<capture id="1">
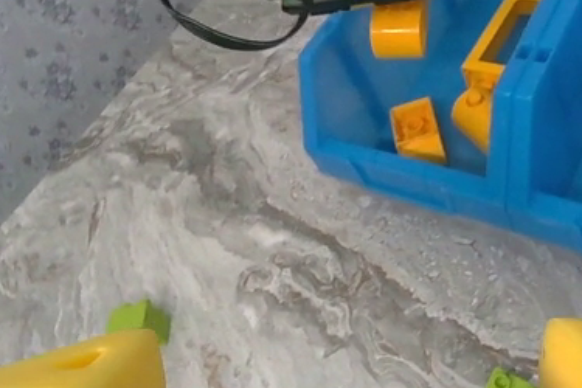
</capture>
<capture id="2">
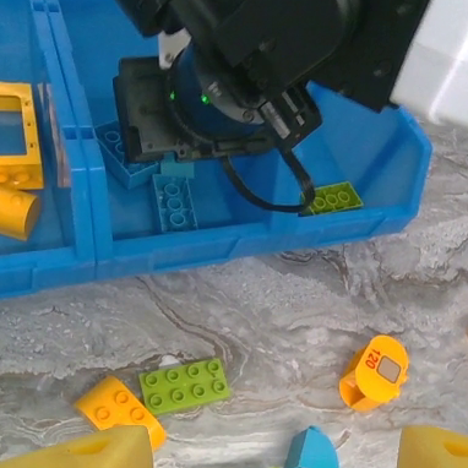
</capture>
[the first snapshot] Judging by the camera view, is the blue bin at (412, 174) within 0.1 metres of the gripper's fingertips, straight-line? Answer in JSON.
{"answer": false}

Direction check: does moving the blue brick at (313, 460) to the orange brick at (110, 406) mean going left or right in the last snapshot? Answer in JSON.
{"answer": "left"}

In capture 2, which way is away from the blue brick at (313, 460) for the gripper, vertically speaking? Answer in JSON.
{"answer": "up"}

